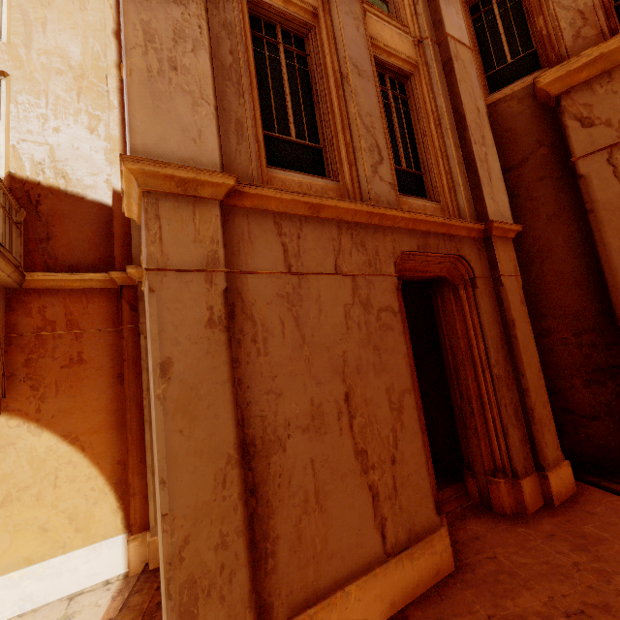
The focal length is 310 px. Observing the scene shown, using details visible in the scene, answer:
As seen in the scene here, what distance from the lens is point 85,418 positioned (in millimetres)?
4883

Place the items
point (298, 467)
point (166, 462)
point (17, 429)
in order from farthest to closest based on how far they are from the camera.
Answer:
point (17, 429), point (298, 467), point (166, 462)

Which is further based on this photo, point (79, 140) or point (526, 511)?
point (79, 140)

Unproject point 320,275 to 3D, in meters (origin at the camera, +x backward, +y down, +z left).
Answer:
(-3.68, -0.41, -0.12)

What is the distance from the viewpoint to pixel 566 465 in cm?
512

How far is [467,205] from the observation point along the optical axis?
554 centimetres

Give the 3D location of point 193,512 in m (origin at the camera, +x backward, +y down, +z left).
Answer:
(-2.44, 1.60, 0.92)

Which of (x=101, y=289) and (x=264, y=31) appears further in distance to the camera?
(x=101, y=289)

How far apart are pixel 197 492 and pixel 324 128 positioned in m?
4.88

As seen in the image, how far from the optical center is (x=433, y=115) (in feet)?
19.1

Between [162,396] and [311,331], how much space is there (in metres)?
1.62

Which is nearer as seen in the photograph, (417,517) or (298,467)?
(298,467)

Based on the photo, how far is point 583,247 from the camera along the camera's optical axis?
6.02 metres

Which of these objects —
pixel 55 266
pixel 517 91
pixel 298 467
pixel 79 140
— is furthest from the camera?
pixel 517 91

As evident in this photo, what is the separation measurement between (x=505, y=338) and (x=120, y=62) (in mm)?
8797

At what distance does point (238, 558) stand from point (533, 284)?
7013 mm

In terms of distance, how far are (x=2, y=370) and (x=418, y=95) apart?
27.2 feet

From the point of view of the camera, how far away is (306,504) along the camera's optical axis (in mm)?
3066

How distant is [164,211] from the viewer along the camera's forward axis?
2.78m

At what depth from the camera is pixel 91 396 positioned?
4.97m

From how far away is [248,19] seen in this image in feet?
13.9

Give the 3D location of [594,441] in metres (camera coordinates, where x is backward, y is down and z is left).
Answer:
(-5.80, 2.46, -5.32)

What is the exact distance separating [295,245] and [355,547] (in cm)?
331
